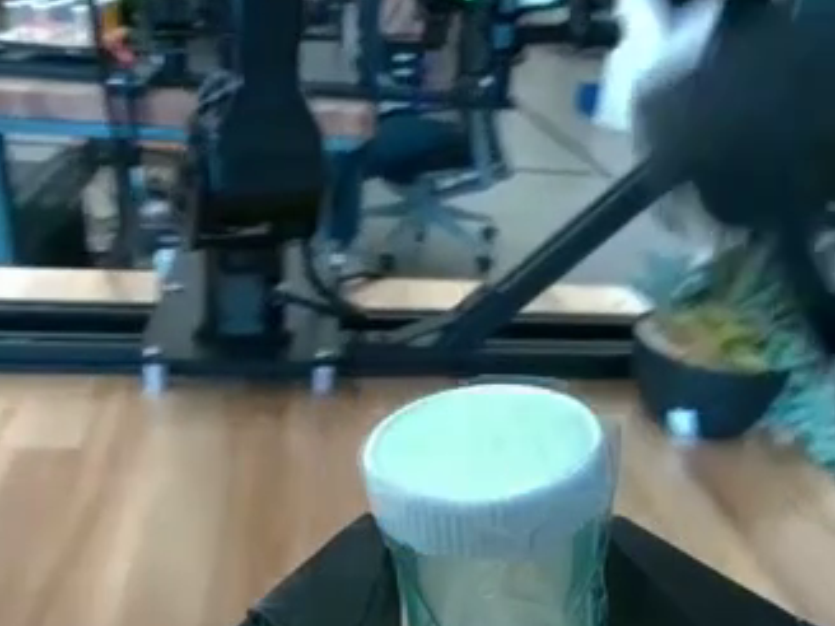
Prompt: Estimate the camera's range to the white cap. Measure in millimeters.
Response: 93

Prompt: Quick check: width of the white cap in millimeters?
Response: 29

